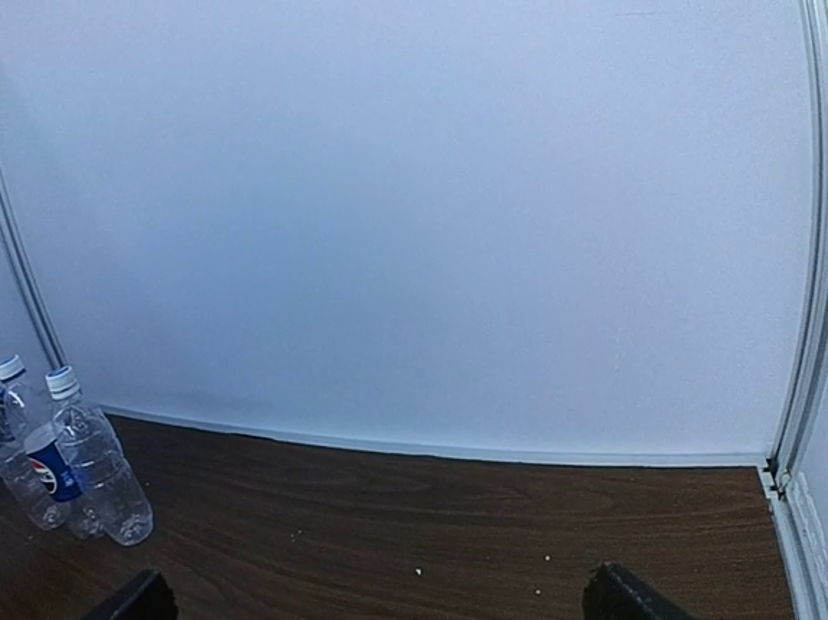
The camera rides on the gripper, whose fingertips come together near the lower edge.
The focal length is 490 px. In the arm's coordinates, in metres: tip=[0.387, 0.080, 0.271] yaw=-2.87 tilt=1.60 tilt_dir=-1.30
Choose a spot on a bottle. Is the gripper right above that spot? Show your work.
Bottle: pixel (87, 439)
Going straight down, the gripper lands: below the picture
Error right in the picture ≈ -0.318 m
Error up in the picture ≈ 0.290 m
Picture right, in the arm's axes = (cos(yaw), sin(yaw)) = (cos(-2.87), sin(-2.87)) = (-0.963, -0.268)
Picture up, in the arm's axes = (-sin(yaw), cos(yaw)) = (0.268, -0.963)
Move = error right * picture right + error up * picture up = -0.318 * (-0.963, -0.268) + 0.290 * (0.268, -0.963) = (0.384, -0.194) m
Goal = tip + move = (0.387, 0.080) + (0.384, -0.194) = (0.771, -0.114) m
Length of the move = sqrt(0.384^2 + (-0.194)^2) = 0.430 m
Lined up (within 0.02 m)? 0.430 >= 0.02, so no
